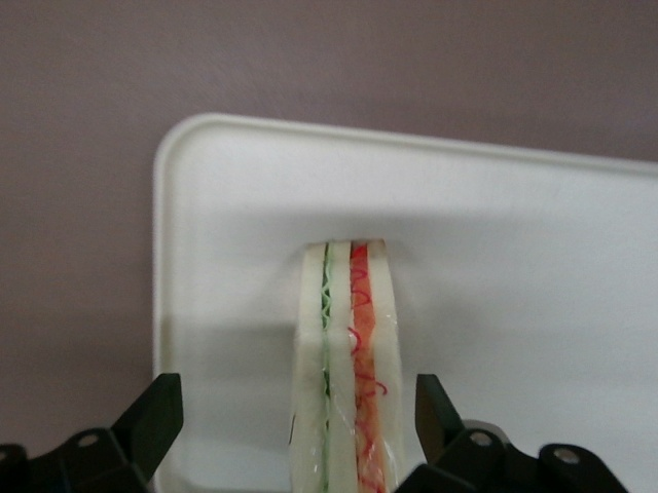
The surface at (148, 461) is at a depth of 5 inches.
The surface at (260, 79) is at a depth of 9 inches.
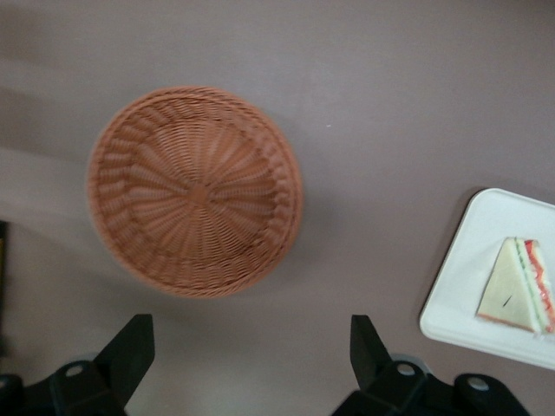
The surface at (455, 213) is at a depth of 20 inches.
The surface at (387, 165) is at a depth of 20 inches.
